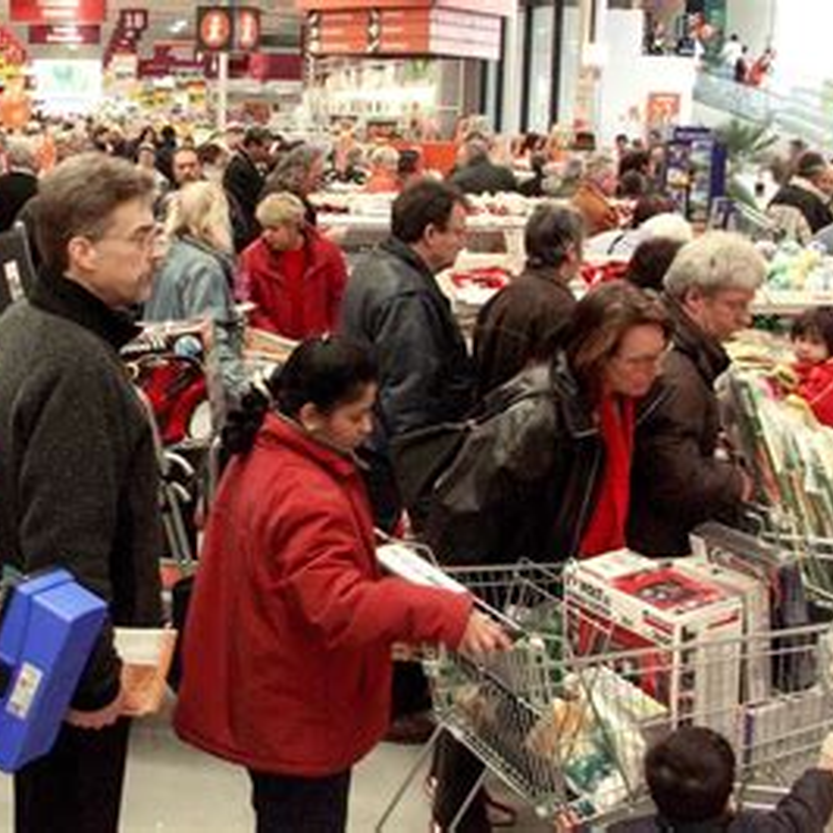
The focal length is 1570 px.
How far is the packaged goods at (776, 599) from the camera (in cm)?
332.4
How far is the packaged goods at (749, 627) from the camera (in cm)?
325.2
